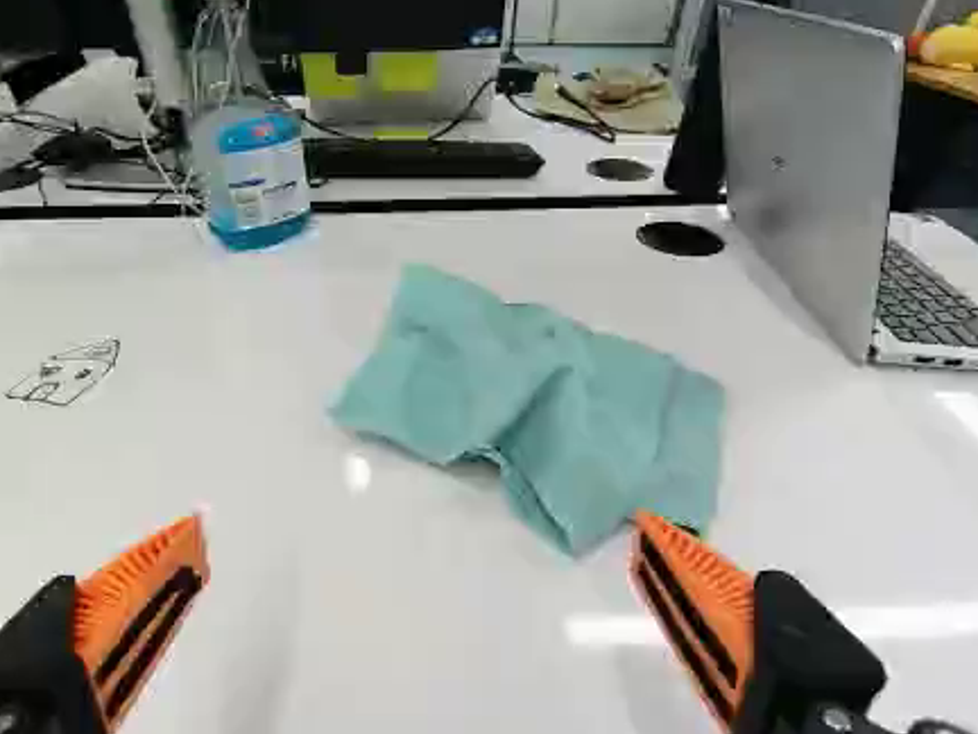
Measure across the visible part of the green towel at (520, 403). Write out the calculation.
Real size ≈ 24.3 cm
Opposite edges: (382, 332), (714, 503)
Apparent size = sqrt((714 - 382)^2 + (503 - 332)^2) = 373 px
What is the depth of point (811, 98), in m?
0.378
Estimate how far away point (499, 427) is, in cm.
30.3
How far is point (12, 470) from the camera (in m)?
0.325
